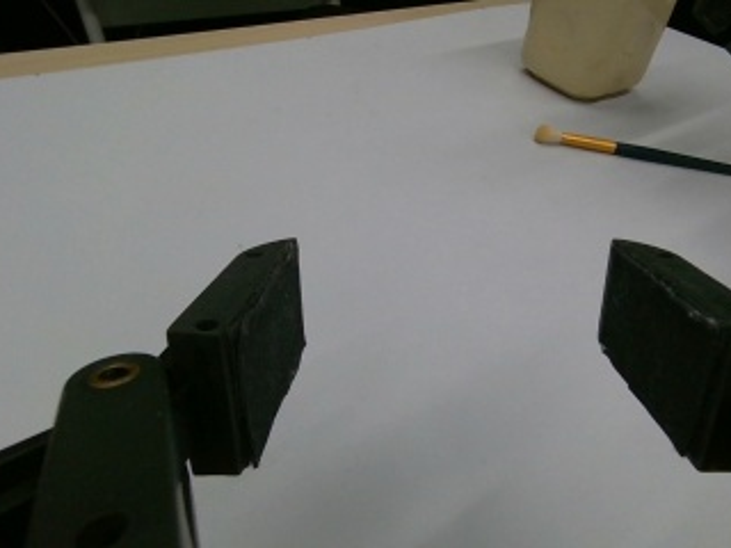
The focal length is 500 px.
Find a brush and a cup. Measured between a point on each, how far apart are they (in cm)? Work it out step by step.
Brush: pixel (656, 156), depth ≈ 32.2 cm
Cup: pixel (595, 42), depth ≈ 34.5 cm
Gap across the image ≈ 9.2 cm
Depth gap = 34.5 - 32.2 = 2.3 cm
Distance = √(gap across the image² + depth gap²) = √(9.2² + 2.3²) = 9.5 cm
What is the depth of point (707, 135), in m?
0.364
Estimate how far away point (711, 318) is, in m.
0.075
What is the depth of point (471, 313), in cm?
21.1
